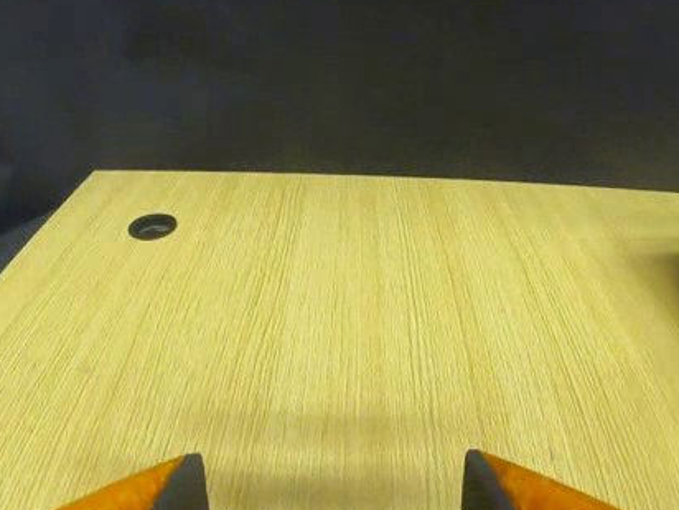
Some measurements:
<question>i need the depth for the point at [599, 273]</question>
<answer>41.5 cm</answer>
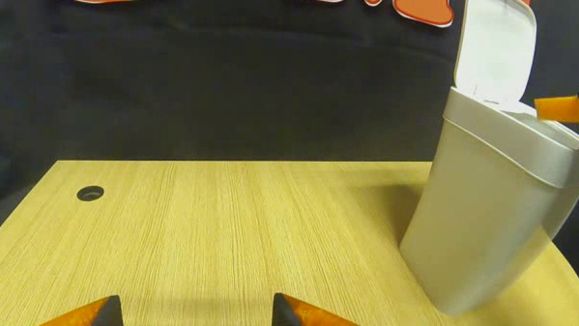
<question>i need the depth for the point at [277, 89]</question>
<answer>51.1 cm</answer>
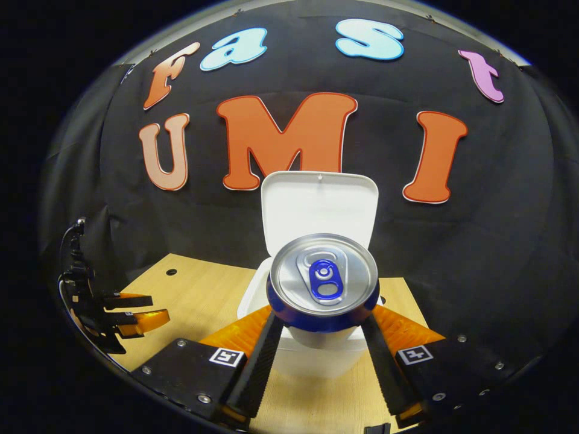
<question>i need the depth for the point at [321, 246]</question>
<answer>10.1 cm</answer>
